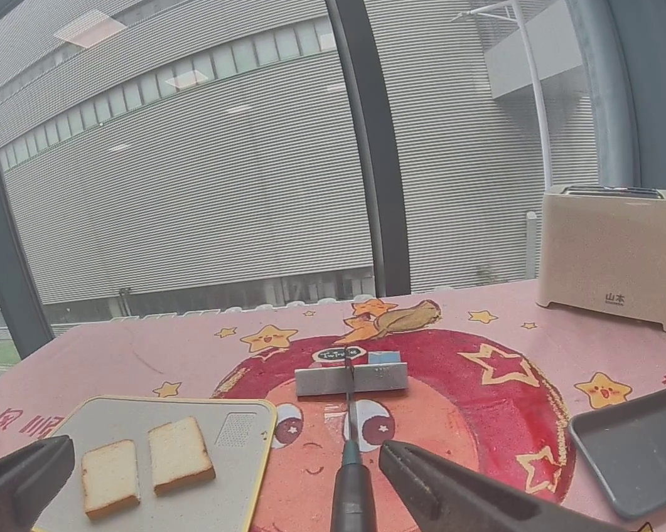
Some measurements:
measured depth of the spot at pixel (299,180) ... 937 mm
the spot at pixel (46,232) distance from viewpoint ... 961 mm
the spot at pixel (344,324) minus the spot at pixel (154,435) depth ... 241 mm
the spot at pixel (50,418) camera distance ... 278 mm
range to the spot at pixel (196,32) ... 798 mm
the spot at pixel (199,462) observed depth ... 226 mm
